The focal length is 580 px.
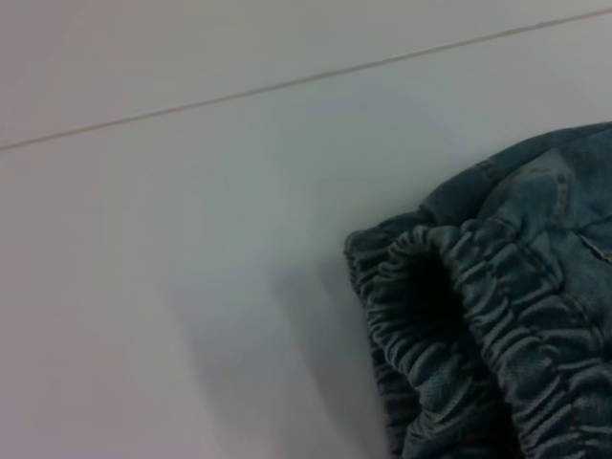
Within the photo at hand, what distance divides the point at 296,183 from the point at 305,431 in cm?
13.0

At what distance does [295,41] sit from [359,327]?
0.208m

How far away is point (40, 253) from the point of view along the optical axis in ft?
0.872

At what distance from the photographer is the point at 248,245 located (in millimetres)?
278

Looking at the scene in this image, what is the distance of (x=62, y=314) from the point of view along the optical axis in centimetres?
24.8

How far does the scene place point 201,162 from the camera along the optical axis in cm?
30.9

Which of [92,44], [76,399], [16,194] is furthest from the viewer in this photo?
[92,44]

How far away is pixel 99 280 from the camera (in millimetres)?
260

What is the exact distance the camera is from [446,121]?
1.126 feet

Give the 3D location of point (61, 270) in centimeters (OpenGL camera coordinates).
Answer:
(-10.6, -1.7, -26.1)

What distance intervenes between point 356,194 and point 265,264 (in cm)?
6.5

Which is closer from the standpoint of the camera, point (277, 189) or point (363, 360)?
point (363, 360)

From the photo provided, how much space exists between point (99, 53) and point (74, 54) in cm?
1.5

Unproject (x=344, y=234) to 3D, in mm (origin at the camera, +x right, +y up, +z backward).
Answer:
(22, -1, -286)

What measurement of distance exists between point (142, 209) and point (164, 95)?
0.085 metres

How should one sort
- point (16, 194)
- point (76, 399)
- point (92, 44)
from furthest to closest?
point (92, 44), point (16, 194), point (76, 399)

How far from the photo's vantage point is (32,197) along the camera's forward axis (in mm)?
285

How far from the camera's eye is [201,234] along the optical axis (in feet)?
0.917

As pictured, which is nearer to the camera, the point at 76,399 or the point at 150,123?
the point at 76,399

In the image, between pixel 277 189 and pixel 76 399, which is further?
pixel 277 189

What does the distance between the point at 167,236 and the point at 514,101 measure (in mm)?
226

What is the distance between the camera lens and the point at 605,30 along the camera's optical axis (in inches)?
16.39

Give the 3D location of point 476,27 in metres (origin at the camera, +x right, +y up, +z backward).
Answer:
(0.122, 0.141, -0.404)
